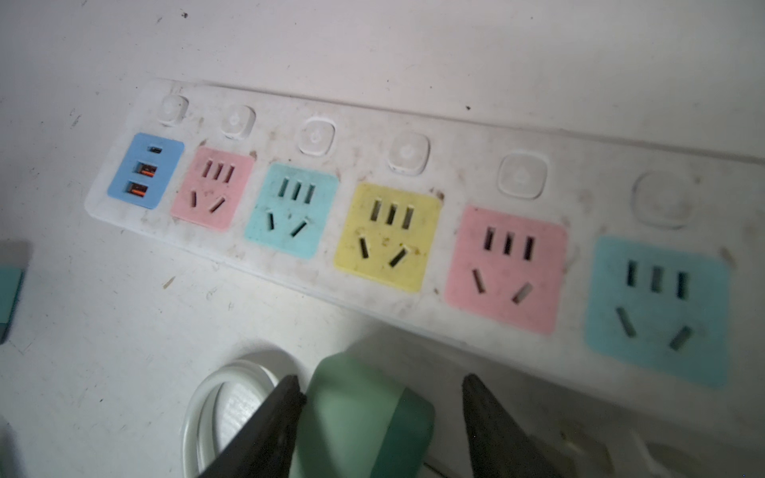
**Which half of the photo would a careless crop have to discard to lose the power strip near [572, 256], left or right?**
right

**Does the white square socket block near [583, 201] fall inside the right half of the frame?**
yes

